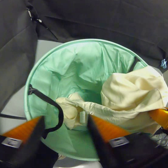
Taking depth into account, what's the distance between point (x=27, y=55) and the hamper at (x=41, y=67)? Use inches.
23.3 in or so.
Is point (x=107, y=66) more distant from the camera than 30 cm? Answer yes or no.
yes
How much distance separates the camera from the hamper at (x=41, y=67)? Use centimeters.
I'd estimate 24.4 cm.
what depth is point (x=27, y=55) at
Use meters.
Close to 0.673 m.
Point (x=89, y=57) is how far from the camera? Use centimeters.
Depth: 35.5 cm.
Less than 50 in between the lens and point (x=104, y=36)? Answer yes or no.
yes
